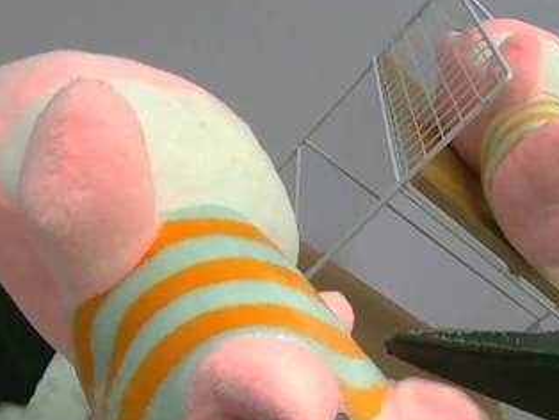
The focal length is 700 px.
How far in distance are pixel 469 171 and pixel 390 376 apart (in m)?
0.198

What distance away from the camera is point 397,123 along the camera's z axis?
43.2 cm

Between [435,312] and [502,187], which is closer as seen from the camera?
[502,187]

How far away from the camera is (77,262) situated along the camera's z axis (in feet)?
0.541

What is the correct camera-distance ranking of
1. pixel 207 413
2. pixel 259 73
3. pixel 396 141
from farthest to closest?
1. pixel 259 73
2. pixel 396 141
3. pixel 207 413

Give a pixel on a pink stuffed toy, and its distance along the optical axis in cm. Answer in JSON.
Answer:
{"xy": [162, 278], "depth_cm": 16.2}

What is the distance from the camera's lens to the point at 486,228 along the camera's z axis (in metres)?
0.375

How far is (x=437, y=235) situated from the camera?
1065 mm

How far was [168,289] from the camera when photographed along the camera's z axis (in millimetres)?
159

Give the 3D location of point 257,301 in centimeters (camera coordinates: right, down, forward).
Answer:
(-0.5, 2.0, 15.5)

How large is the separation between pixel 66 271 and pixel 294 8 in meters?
0.671

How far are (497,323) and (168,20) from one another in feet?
1.952

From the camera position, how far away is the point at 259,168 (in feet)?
0.699

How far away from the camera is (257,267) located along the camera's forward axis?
0.167 metres

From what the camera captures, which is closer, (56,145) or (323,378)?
(323,378)

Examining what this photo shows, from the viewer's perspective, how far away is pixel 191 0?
2.417 ft

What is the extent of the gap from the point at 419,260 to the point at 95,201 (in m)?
0.960

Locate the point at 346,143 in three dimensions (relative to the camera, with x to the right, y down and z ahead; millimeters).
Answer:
(96, -93, 998)
